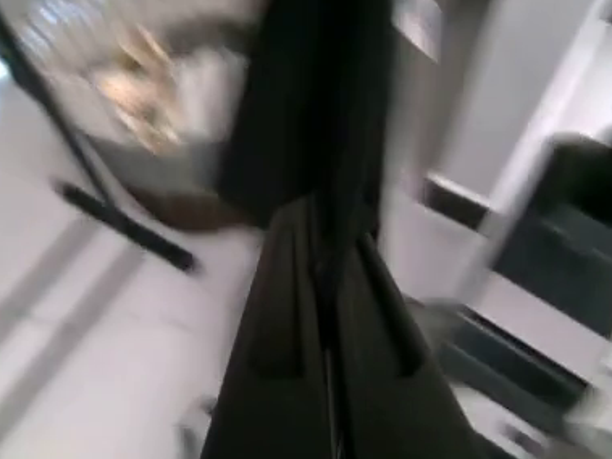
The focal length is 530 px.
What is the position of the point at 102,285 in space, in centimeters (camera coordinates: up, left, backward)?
(-11.8, 42.9, -108.0)

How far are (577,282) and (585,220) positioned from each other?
0.07 metres

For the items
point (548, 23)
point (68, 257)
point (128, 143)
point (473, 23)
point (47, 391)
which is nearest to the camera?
point (548, 23)

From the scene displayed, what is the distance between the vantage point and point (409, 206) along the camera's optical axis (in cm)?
117.4

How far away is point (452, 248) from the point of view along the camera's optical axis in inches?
44.31

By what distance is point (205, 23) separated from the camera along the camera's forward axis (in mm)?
1049

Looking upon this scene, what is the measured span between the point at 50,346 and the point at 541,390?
89.4cm

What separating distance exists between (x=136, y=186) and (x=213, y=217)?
0.17 metres

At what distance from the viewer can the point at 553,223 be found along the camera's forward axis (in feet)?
1.92

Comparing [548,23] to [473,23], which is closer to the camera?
[548,23]

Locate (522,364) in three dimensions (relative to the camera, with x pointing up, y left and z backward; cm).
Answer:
(-12.9, -20.5, -51.6)

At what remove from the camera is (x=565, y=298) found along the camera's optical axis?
54.5 cm

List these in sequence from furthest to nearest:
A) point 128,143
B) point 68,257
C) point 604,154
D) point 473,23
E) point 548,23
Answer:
point 473,23, point 68,257, point 128,143, point 548,23, point 604,154

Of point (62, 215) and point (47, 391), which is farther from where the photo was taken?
point (62, 215)

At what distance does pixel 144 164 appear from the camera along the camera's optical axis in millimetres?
905

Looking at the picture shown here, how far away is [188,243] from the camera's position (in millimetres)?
1127

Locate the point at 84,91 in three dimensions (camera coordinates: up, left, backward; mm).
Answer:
(205, 328, -754)

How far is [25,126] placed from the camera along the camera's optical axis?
1289 millimetres

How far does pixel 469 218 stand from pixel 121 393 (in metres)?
0.78

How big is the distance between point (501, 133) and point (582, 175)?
12.98 inches

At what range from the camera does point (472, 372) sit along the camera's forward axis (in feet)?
1.70

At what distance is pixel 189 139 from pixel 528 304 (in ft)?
1.84

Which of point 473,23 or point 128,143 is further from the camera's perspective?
point 473,23
